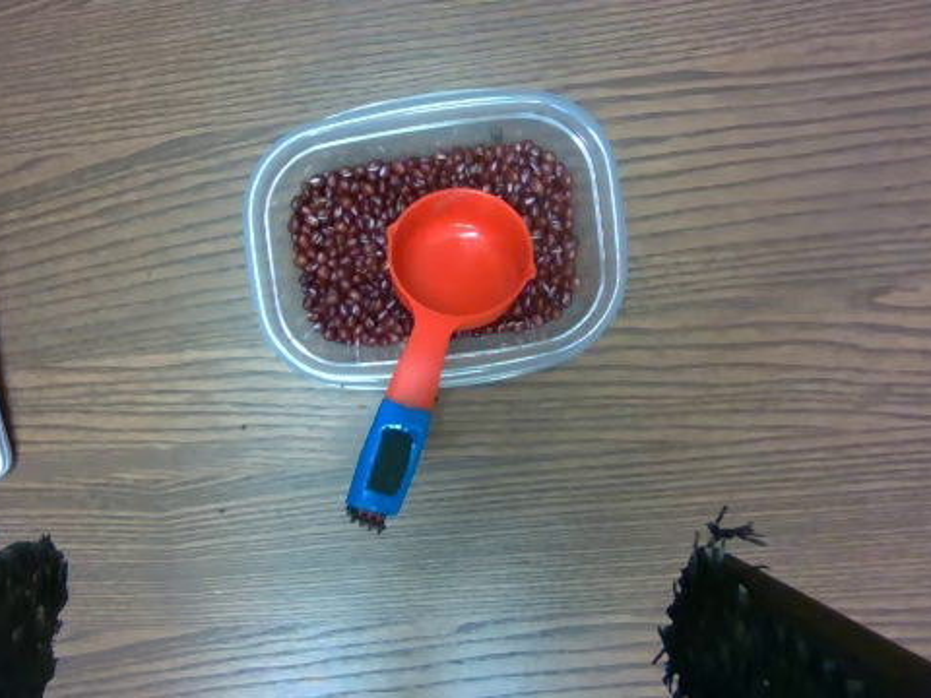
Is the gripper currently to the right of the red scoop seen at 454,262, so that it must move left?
no
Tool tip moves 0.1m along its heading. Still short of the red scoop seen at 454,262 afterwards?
yes
